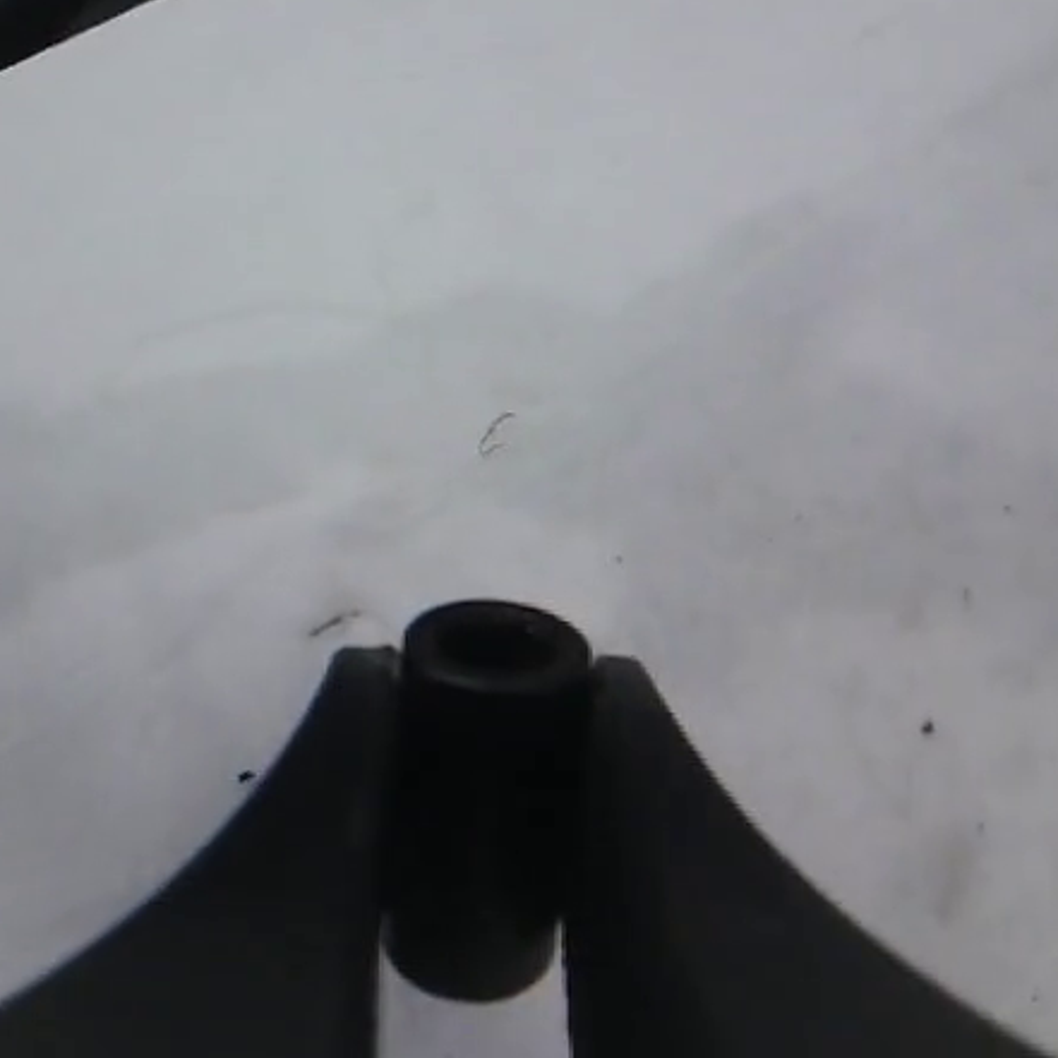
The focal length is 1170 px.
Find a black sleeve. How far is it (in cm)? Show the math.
Pixel: (483, 831)
Opposite edges: (467, 1001), (504, 600)
Span in the image = sqrt((504 - 467)^2 + (1001 - 600)^2) = 403 px
Real span: about 3.8 cm
Distance from the camera = focal length * real span / span in the image = 1170 * 3.8 / 403 = 11.0 cm
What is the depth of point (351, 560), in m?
0.31
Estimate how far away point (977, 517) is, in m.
0.27
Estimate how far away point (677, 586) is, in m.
0.28
